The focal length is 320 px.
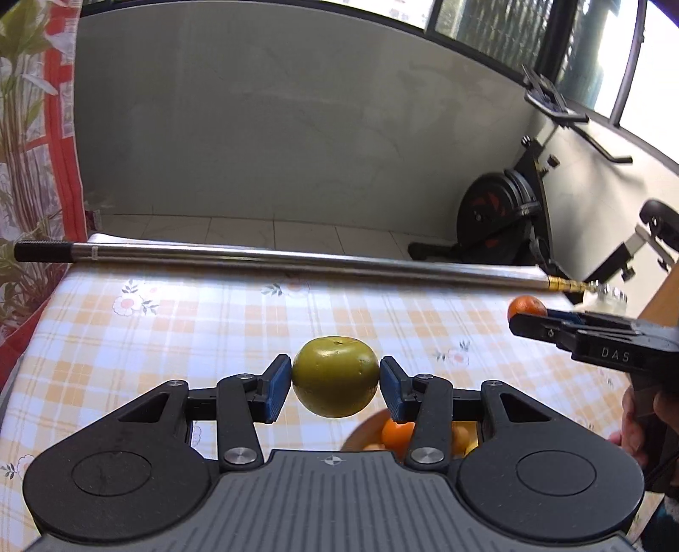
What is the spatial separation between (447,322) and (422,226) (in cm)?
129.7

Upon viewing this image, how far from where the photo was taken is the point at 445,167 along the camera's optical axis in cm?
140.8

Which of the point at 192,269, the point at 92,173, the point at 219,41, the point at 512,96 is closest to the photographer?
the point at 192,269

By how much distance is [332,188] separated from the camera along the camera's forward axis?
140.3 cm

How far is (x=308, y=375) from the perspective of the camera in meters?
0.138

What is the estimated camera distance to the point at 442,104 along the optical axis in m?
1.192

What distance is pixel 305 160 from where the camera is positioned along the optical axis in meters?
1.293

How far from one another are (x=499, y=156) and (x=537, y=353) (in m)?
1.371

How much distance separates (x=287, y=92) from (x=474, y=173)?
996 mm

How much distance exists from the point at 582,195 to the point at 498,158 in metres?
0.521

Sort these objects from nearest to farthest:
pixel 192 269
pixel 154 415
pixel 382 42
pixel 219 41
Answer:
pixel 154 415 < pixel 192 269 < pixel 219 41 < pixel 382 42

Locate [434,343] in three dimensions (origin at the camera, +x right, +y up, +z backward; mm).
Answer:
(127, -71, -384)

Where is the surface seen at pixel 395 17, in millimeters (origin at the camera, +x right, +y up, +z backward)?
(272, 1199, -1011)

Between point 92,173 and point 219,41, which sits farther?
point 92,173

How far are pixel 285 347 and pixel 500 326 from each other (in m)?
0.326

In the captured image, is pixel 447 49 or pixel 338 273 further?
pixel 447 49

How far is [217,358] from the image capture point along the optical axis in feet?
0.981

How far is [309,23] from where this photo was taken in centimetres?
89.4

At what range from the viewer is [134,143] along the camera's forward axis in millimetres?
1054

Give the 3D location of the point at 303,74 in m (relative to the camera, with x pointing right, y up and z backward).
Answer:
(-0.119, 0.830, -1.039)

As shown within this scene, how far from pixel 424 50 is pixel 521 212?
781 millimetres

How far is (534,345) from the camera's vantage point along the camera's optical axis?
41.9 centimetres

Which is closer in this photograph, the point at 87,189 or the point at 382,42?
the point at 382,42
